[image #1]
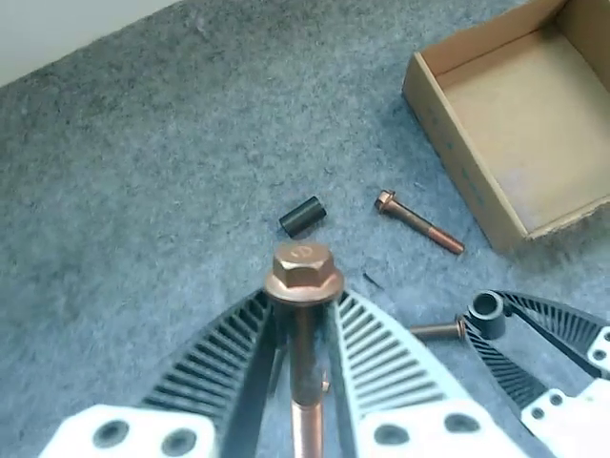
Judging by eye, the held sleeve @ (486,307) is 0.238 metres from the camera.
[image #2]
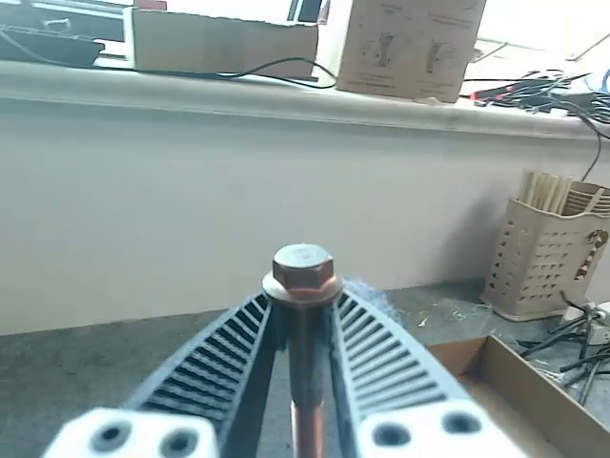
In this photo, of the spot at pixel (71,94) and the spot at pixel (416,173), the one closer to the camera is the spot at pixel (71,94).
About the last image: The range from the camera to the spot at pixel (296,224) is 0.534 metres.
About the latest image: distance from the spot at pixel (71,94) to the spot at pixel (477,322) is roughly 0.537 metres
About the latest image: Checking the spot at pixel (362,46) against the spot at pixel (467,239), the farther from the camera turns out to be the spot at pixel (467,239).
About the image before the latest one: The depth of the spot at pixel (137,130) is 0.372 metres.
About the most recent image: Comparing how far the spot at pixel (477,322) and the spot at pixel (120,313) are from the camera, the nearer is the spot at pixel (120,313).
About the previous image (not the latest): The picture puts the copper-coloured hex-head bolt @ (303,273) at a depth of 0.106 metres.
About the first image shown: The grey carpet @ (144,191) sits 0.358 metres from the camera.
